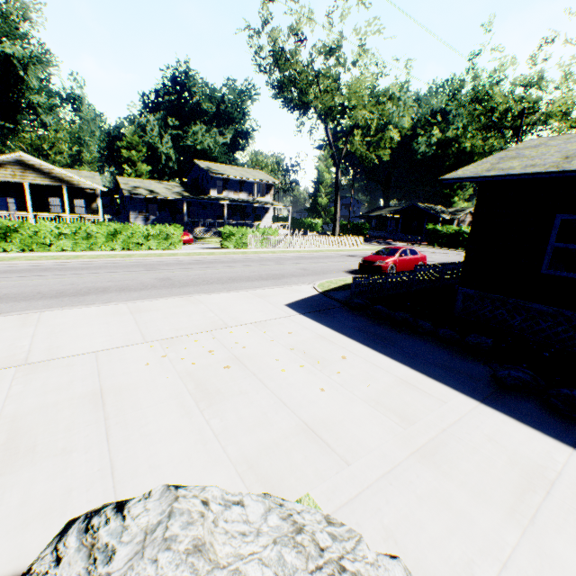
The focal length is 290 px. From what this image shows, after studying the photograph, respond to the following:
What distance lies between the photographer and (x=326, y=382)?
219 inches

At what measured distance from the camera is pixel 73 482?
328 cm

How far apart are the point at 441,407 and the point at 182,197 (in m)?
35.7

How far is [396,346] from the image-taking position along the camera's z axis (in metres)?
7.44

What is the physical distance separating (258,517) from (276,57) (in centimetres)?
3345

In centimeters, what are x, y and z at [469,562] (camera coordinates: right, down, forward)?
(172, 260, 273)

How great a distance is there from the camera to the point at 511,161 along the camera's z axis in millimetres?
8742

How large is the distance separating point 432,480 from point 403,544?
1.00m

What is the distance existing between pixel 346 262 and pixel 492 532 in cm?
1929

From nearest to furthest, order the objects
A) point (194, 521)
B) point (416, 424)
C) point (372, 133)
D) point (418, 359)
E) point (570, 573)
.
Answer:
point (194, 521), point (570, 573), point (416, 424), point (418, 359), point (372, 133)

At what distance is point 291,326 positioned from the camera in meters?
8.35

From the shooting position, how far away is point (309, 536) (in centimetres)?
199

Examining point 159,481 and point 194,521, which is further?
point 159,481

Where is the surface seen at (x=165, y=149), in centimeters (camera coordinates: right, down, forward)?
(-2167, -2437, 5081)

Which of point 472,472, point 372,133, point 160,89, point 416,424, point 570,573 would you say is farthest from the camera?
point 160,89

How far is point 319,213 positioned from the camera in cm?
6912

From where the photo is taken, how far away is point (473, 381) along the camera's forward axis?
5.97m

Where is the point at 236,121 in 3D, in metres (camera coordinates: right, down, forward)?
(-9.99, -32.23, 55.59)

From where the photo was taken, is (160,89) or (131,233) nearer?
(131,233)

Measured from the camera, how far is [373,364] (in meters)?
6.43

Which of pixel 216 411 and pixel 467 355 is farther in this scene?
pixel 467 355

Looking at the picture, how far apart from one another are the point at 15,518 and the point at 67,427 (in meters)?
1.33

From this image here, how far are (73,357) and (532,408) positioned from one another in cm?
887
